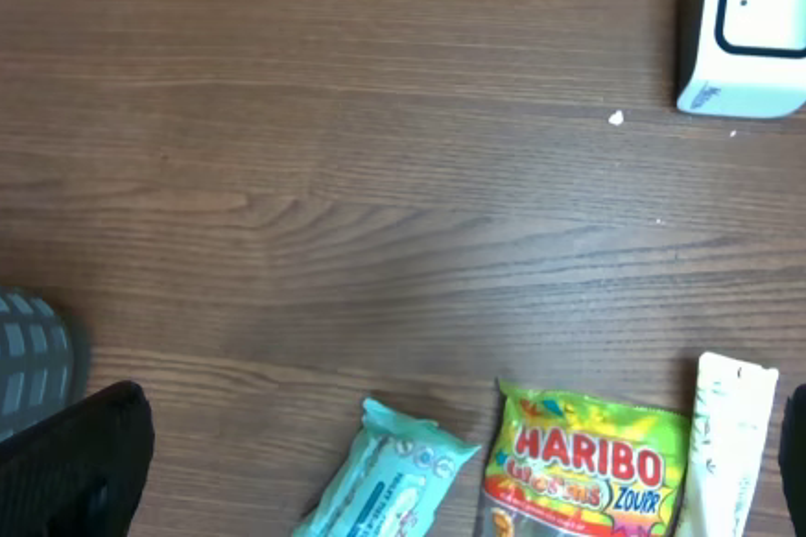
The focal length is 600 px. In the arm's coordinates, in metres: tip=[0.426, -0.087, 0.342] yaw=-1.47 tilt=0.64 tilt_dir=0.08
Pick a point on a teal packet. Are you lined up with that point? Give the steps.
Teal packet: pixel (391, 482)
Spot straight below the gripper: (449, 340)
Gap right in the image: about -0.037 m
Gap up in the image: about -0.091 m
Image right, in the arm's axes = (cos(yaw), sin(yaw)) = (cos(-1.47), sin(-1.47)) = (0.101, -0.995)
Image up, in the arm's axes = (-sin(yaw), cos(yaw)) = (0.995, 0.101)
Move = gap right * image right + gap up * image up = -0.037 * (0.101, -0.995) + (-0.091) * (0.995, 0.101) = (-0.094, 0.028) m
Goal = tip + move = (0.426, -0.087) + (-0.094, 0.028) = (0.332, -0.059) m
Length of the move = sqrt((-0.094)^2 + 0.028^2) = 0.098 m
Lined up (within 0.02 m)? 0.098 >= 0.02, so no
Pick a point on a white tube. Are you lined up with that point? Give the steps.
White tube: pixel (736, 382)
Spot straight below the gripper: (449, 340)
Gap right in the image: about 0.193 m
Gap up in the image: about -0.027 m
Image right, in the arm's axes = (cos(yaw), sin(yaw)) = (cos(-1.47), sin(-1.47)) = (0.101, -0.995)
Image up, in the arm's axes = (-sin(yaw), cos(yaw)) = (0.995, 0.101)
Move = gap right * image right + gap up * image up = 0.193 * (0.101, -0.995) + (-0.027) * (0.995, 0.101) = (-0.007, -0.195) m
Goal = tip + move = (0.426, -0.087) + (-0.007, -0.195) = (0.419, -0.282) m
Length of the move = sqrt((-0.007)^2 + (-0.195)^2) = 0.195 m
Lined up (within 0.02 m)? 0.195 >= 0.02, so no
